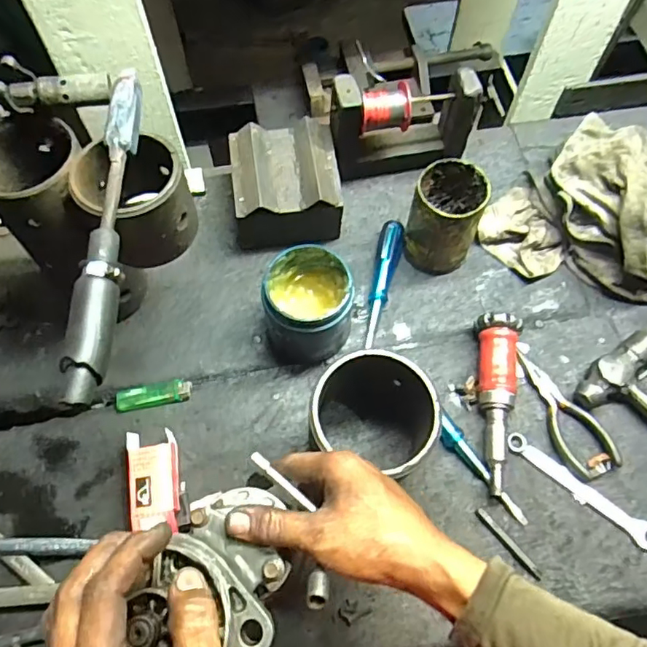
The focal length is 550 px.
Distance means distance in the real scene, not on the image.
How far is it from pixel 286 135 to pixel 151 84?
0.769 ft

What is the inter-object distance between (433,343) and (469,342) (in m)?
0.040

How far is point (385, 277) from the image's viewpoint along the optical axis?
0.634m

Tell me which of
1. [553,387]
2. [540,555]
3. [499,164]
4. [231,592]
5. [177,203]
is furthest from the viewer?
[499,164]

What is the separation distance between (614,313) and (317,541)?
1.536ft

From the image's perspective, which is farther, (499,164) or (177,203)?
(499,164)

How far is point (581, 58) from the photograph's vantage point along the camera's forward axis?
2.749 feet

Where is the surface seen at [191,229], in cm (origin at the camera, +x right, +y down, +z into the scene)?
(-11.5, -8.1, 47.5)

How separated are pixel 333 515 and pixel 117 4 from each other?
0.613m

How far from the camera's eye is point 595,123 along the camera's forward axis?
26.78 inches

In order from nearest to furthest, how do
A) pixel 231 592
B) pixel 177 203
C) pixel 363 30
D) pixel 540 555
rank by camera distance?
pixel 231 592, pixel 177 203, pixel 540 555, pixel 363 30

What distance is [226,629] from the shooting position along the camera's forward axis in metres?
0.335

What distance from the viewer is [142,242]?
1.448 ft

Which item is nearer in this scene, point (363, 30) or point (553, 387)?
point (553, 387)

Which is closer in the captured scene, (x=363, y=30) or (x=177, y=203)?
(x=177, y=203)

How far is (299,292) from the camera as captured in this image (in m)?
0.603

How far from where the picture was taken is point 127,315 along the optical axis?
1.982 feet

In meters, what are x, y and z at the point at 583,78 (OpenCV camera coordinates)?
(0.405, -0.384, 0.867)

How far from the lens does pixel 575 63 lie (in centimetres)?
84.4

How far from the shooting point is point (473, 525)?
0.546 meters

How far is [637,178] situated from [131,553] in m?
0.585

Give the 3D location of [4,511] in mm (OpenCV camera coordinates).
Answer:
(-317, 187, 547)

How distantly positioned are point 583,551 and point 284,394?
323 millimetres
